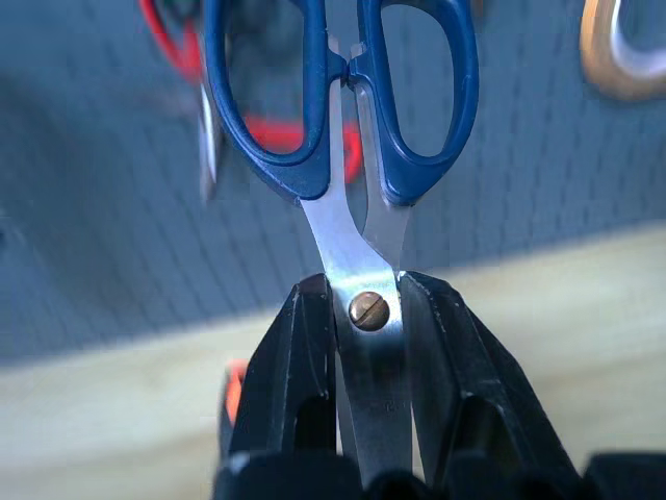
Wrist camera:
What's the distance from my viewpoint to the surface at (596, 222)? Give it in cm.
About 35.2 cm.

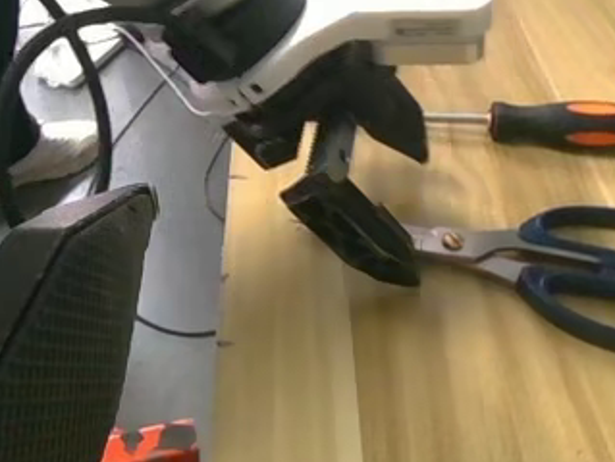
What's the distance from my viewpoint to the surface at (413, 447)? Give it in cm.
About 26.7 cm.

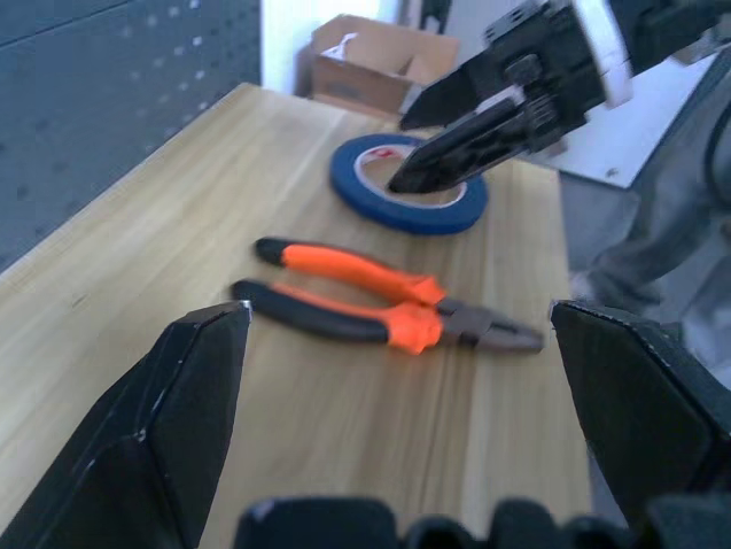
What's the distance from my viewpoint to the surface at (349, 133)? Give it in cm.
About 37.0 cm.

